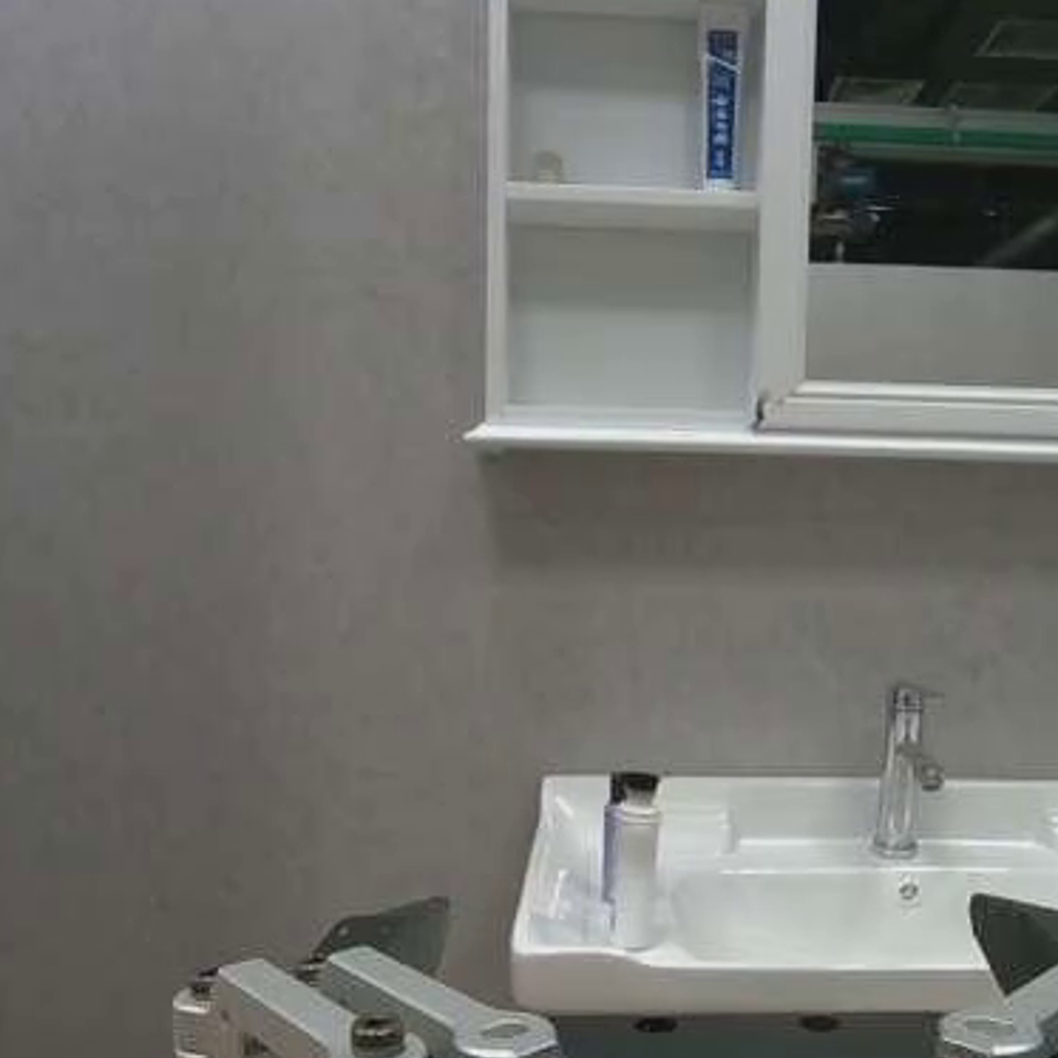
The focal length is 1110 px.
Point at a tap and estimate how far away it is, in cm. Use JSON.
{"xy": [911, 772], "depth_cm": 119.7}
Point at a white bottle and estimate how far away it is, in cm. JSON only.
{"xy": [633, 818], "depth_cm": 90.6}
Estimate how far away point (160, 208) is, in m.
1.16
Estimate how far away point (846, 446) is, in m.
1.12
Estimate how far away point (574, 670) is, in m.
1.25
